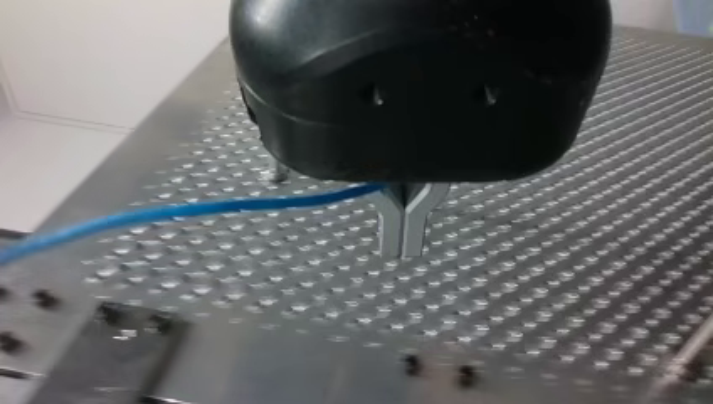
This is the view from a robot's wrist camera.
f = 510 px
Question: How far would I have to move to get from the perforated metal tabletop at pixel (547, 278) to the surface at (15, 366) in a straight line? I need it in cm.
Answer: 31.7

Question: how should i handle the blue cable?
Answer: hold it gently and avoid yanking or bending it sharply.

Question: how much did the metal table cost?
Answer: can't tell from the photo

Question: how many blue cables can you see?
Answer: just one

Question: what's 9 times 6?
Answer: it's 54

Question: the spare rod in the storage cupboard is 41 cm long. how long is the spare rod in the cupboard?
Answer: the spare rod is 41 cm long.

